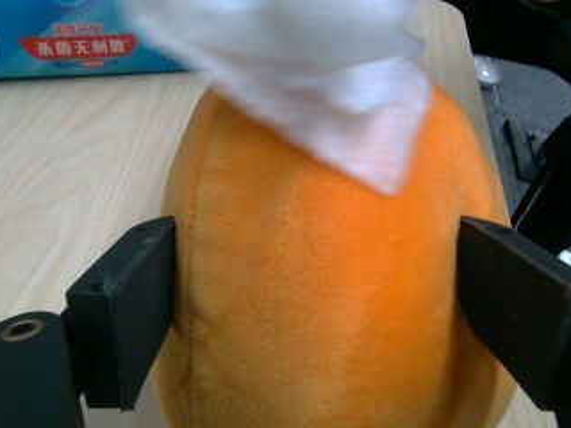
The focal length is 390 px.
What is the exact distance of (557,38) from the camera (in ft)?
0.994

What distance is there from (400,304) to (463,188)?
0.118ft

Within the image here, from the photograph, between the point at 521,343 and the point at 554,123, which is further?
the point at 554,123

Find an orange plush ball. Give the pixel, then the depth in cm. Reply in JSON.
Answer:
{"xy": [323, 295], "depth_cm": 7.7}

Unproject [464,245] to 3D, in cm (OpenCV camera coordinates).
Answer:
(4.1, 0.7, 8.8)

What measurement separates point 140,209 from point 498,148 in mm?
1367

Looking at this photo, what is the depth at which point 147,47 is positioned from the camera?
0.236 m

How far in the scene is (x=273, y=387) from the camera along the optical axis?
0.074m

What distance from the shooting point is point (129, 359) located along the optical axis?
67mm

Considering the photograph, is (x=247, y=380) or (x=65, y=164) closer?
(x=247, y=380)

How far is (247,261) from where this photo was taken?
0.080 m

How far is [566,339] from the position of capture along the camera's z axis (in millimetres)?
60

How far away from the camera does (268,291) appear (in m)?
0.078

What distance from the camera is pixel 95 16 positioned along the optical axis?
21.4cm

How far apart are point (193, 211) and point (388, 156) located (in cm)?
4.5

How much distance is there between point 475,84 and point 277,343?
0.300 m

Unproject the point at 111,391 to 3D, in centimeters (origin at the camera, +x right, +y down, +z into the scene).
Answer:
(-3.0, 3.0, 6.6)

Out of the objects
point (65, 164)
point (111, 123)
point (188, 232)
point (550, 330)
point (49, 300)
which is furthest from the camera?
point (111, 123)
